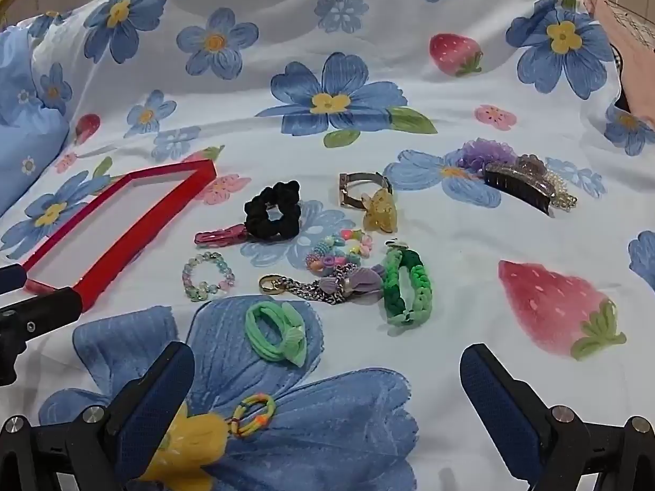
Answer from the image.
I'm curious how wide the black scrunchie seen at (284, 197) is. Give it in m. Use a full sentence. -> The width across the black scrunchie seen at (284, 197) works out to 0.057 meters.
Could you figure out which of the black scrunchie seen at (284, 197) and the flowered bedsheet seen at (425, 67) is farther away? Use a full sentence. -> When the black scrunchie seen at (284, 197) and the flowered bedsheet seen at (425, 67) are compared by camera distance, the farther is the flowered bedsheet.
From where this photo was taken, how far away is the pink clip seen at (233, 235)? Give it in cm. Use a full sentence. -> The pink clip seen at (233, 235) has a depth from the camera of 32.1 centimeters.
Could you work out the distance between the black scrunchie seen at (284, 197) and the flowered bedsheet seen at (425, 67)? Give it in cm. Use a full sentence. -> The distance separating the black scrunchie seen at (284, 197) and the flowered bedsheet seen at (425, 67) is roughly 46.1 centimeters.
